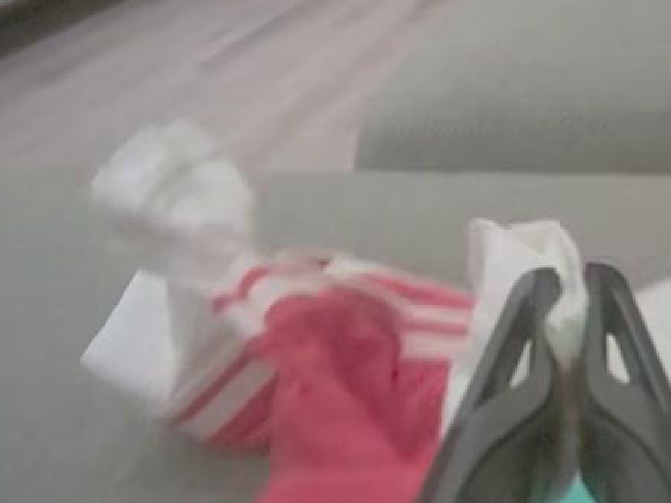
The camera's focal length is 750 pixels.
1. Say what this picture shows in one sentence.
A gripper is pinching a piece of white material beside crumpled red and white striped material on a greyish surface.
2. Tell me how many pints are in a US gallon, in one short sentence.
There are eight US pints in a US gallon.
3. Determine the distance from the spot at (303, 371) to the surface at (143, 424). Round it.
0.13 metres
4. Which has the lower depth value, the spot at (303, 371) or the surface at (143, 424)?
the spot at (303, 371)
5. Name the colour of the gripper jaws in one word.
Grey
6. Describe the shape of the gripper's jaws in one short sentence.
The jaws are slim and taper towards their tips, with openings in them.
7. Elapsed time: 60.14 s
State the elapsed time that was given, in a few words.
60.14 seconds
